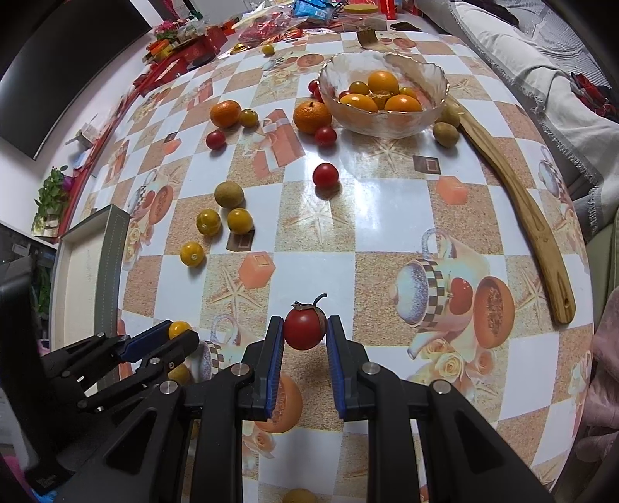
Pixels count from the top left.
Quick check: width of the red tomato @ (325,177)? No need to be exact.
I'd say 2 centimeters.
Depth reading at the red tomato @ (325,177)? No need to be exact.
Roughly 18 centimeters from the viewpoint.
